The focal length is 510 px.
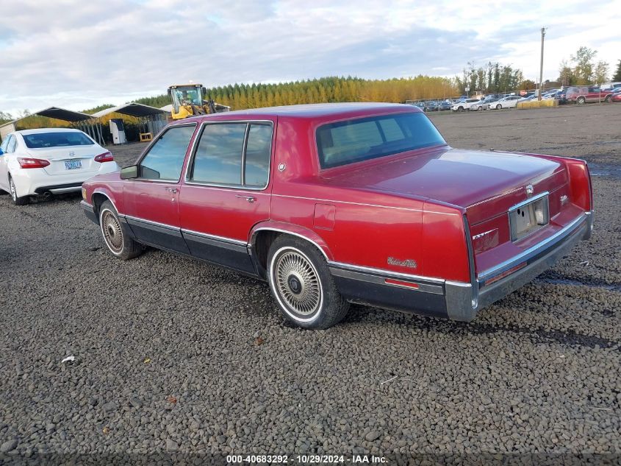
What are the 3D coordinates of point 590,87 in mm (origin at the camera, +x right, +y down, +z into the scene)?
(24833, -12840, 45250)

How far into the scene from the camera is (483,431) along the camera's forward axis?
102 inches

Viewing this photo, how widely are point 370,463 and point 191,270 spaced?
3.52m

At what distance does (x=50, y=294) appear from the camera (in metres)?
5.11

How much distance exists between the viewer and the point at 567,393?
9.32 ft

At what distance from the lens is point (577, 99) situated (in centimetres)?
4616

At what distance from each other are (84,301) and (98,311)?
1.19 feet

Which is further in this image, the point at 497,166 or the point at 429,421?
the point at 497,166

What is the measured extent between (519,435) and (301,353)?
1.51m

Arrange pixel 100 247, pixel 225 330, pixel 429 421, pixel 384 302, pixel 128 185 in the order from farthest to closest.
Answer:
pixel 100 247, pixel 128 185, pixel 225 330, pixel 384 302, pixel 429 421

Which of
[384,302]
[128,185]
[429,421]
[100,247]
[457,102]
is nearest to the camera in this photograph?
[429,421]

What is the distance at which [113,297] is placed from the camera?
4.94 meters

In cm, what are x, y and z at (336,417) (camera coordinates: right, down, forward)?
(14, 102, 282)

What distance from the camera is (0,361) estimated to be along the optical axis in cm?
375

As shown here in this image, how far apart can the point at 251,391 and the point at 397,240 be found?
1289mm

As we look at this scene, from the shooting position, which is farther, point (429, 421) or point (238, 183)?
point (238, 183)

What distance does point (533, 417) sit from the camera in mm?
2662

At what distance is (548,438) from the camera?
250 centimetres

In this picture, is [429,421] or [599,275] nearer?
[429,421]

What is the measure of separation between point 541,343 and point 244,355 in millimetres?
2014

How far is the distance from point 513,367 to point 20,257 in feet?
20.2

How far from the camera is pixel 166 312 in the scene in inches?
175

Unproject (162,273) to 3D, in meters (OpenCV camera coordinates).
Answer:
(-1.60, 0.44, 5.51)
